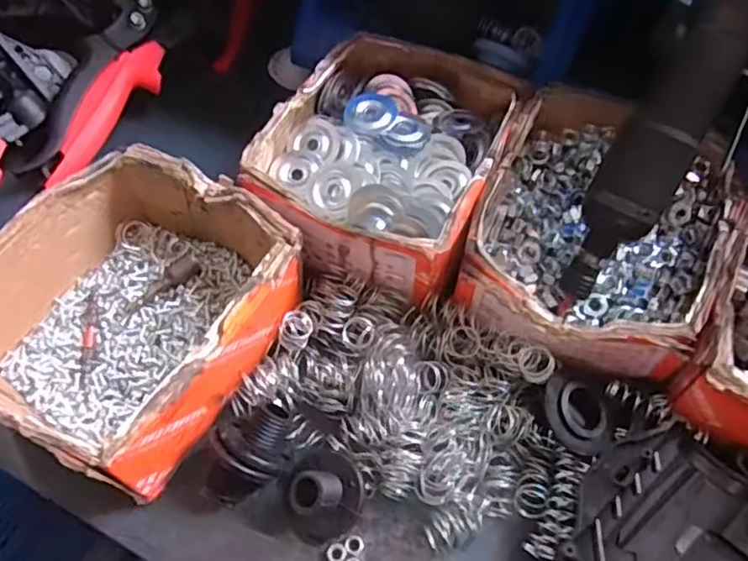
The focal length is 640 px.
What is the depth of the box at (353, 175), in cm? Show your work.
Opposite edges: (418, 46), (324, 272)
True size ≈ 15.9 cm
Size in the image = √((418 - 324)² + (272 - 46)²) = 245 px
Distance from the camera = focal length · true size / size in the image = 640 · 15.9 / 245 = 41.5 cm
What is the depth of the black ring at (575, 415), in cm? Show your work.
Opposite edges: (578, 378), (578, 455)
True size ≈ 4.1 cm
Size in the image = 455 - 378 = 77 px
Distance from the camera = focal length · true size / size in the image = 640 · 4.1 / 77 = 34.1 cm
